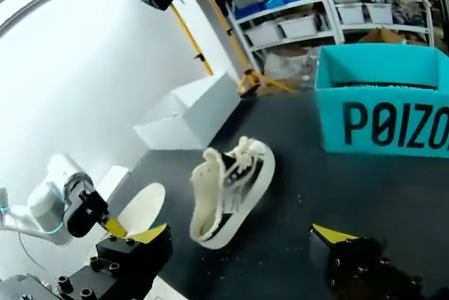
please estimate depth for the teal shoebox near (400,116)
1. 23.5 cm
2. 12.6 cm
1.

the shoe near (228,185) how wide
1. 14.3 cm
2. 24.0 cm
1.

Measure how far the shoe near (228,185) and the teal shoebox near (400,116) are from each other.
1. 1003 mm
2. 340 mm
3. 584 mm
2.

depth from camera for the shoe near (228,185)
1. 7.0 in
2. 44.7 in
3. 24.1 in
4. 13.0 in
4.

